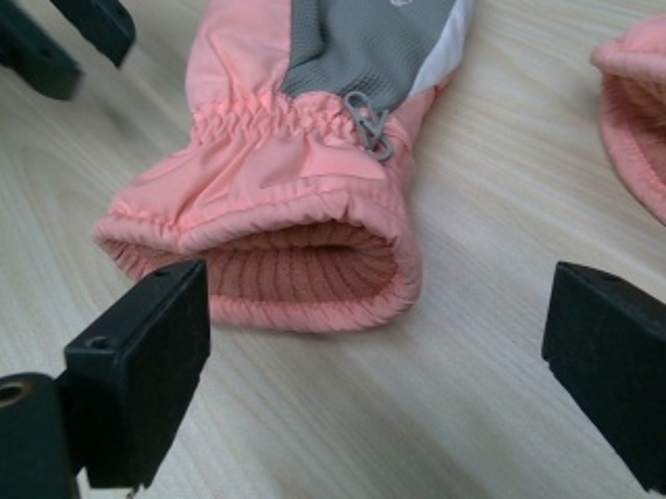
Question: the depth at pixel (163, 325)?
1) 5.5 inches
2) 2.9 inches
Answer: 2) 2.9 inches

Question: Looking at this photo, what's the depth of pixel (125, 260)?
1) 9.9 inches
2) 31.8 inches
3) 17.7 inches
4) 5.5 inches
Answer: 4) 5.5 inches

Question: Depth check: which is nearer the camera, pixel (340, 377) or pixel (55, 111)?
1) pixel (340, 377)
2) pixel (55, 111)
Answer: 1) pixel (340, 377)

Question: Depth of pixel (11, 335) from the viewer?
1) 1.6 inches
2) 13.2 inches
3) 6.5 inches
4) 3.2 inches
Answer: 3) 6.5 inches

Question: Give me the direct distance from pixel (11, 335) to pixel (125, 260).
1) 2.6 inches
2) 4.1 inches
Answer: 1) 2.6 inches

